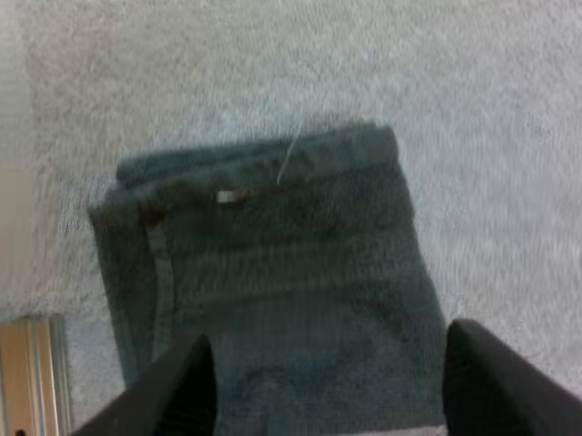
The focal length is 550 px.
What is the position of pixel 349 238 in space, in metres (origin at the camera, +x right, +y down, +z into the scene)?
(0.021, 0.005, 0.245)

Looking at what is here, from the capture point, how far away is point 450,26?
29.0 cm

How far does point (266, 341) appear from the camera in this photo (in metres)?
0.258

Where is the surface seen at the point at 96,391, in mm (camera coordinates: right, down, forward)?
(-108, 86, 293)

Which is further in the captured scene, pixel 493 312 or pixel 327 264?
pixel 493 312

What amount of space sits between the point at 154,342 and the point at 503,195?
19.1cm

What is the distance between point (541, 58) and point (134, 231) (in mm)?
224

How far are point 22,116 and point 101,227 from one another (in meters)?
0.081

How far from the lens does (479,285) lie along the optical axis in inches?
11.47

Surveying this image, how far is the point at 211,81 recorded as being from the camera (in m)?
0.291

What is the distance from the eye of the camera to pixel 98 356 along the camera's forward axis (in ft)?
0.961

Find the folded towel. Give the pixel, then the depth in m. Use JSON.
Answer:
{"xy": [273, 272], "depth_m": 0.257}

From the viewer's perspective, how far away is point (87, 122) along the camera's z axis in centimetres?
29.2

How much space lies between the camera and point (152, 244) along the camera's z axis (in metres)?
0.263

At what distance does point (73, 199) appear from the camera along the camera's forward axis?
0.293 metres

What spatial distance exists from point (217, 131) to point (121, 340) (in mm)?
116

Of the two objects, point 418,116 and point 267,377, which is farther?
point 418,116
